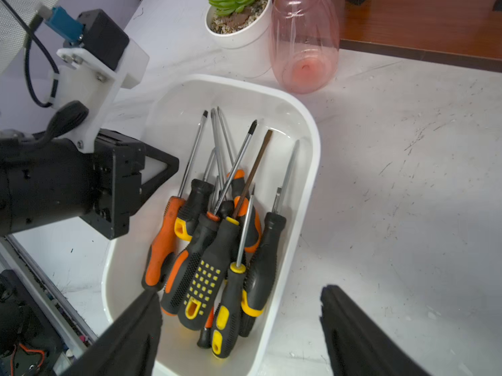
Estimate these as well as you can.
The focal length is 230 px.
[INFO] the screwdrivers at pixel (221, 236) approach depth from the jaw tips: 97 millimetres
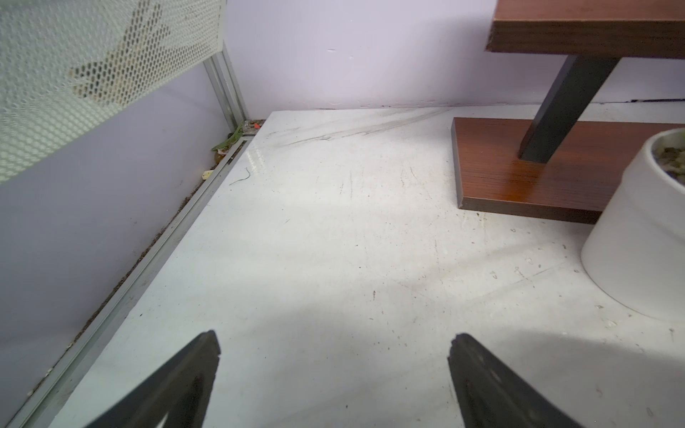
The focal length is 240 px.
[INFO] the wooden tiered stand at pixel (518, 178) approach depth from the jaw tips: 168 millimetres
